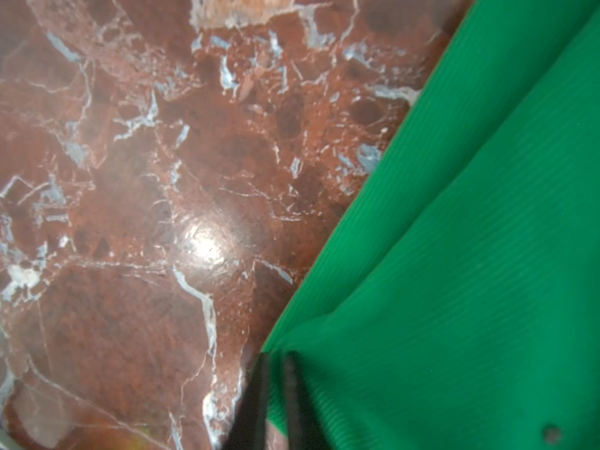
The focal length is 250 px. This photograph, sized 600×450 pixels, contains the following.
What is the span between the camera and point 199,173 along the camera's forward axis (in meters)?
0.09

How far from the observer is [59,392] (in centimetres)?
10.7

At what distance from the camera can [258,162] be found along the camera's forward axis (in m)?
0.09

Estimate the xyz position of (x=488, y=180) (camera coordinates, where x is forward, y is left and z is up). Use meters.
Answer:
(0.085, -0.058, 0.013)

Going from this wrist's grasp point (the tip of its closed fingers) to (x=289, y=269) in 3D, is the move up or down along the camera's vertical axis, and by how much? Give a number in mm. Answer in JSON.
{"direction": "up", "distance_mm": 34}

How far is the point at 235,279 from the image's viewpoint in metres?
0.10

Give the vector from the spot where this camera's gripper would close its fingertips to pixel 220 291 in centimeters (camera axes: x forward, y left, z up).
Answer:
(0.3, 2.2, 2.5)

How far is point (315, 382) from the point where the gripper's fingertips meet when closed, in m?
0.02

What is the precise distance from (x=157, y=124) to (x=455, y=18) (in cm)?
10.2

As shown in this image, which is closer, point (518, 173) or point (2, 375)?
point (518, 173)

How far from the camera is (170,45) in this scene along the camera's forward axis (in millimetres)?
81

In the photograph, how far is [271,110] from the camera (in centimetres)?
8.6

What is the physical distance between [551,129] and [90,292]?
0.17 meters

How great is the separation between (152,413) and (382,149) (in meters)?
0.14

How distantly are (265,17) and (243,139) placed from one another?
0.119ft

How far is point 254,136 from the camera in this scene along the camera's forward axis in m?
0.09

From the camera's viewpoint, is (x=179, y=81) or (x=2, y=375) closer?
(x=179, y=81)

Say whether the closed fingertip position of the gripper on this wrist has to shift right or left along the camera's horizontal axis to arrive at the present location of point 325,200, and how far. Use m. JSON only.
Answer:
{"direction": "right", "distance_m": 0.019}

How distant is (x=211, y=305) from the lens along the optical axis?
0.325 ft

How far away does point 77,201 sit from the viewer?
9.0 cm

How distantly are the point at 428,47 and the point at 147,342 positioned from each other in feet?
0.48

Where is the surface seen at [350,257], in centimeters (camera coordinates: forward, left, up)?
(9.3, -1.7, -1.1)

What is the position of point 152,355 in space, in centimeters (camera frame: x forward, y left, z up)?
(10.3, 6.4, -5.3)

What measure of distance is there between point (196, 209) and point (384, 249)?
7.0cm

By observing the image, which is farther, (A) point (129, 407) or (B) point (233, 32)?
(A) point (129, 407)
